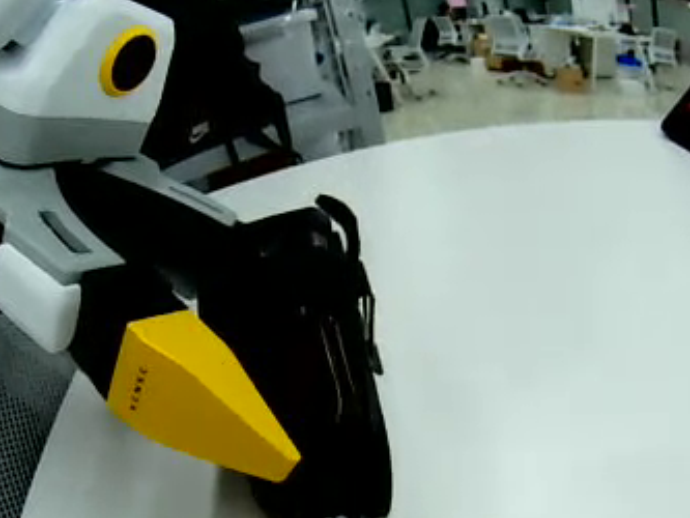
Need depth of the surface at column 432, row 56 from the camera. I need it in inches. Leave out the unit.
195.7
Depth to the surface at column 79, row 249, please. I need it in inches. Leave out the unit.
4.4
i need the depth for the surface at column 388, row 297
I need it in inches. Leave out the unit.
9.2
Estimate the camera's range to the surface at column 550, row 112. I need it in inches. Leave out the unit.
120.5
